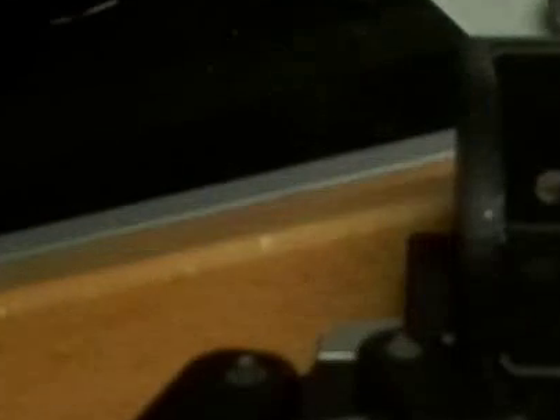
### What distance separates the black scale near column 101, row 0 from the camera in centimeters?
29.5 cm.

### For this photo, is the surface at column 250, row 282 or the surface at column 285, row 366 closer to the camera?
The surface at column 285, row 366.

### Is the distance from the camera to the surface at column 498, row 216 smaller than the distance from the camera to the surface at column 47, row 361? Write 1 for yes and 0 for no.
1

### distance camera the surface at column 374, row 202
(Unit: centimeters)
18.7 cm.

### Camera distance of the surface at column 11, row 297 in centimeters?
20.3 cm.

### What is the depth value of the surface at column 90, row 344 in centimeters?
19.8 cm.

